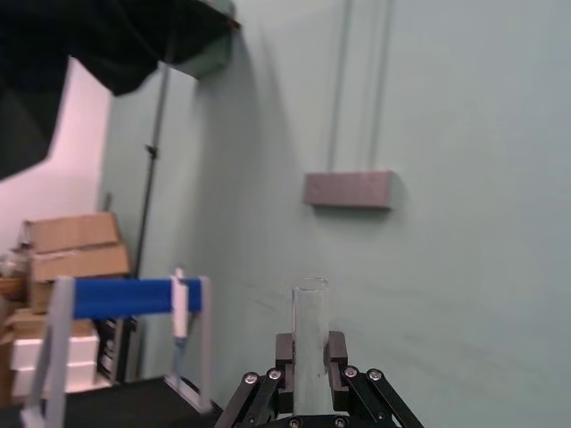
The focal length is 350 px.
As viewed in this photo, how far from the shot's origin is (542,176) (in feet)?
2.04

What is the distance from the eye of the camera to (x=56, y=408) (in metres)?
0.54

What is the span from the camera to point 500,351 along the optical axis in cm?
64.1

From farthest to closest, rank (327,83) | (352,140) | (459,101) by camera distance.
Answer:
(327,83)
(352,140)
(459,101)

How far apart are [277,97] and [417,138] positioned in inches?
21.45

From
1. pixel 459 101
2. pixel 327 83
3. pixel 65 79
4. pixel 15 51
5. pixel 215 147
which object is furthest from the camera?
pixel 215 147

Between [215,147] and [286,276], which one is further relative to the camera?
[215,147]

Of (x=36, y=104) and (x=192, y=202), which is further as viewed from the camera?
(x=192, y=202)

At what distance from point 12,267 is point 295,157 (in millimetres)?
1640

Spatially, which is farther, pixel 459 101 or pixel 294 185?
pixel 294 185

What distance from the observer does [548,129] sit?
2.040 ft

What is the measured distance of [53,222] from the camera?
1635 millimetres

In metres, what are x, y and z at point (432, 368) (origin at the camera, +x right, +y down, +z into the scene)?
(0.297, 0.310, 0.724)

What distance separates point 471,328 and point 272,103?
0.88 m

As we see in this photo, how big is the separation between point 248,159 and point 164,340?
36.40 inches

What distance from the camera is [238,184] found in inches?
50.27

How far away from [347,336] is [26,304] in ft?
5.95

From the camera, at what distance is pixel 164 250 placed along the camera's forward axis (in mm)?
1645

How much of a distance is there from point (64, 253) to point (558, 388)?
181.8cm

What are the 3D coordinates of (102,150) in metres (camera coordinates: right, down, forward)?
(-1.357, -0.505, 2.534)

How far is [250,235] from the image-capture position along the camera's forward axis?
120.1 cm

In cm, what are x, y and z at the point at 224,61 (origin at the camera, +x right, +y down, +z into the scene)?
(-26.0, -63.3, 140.3)

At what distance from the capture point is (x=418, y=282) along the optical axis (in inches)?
30.06
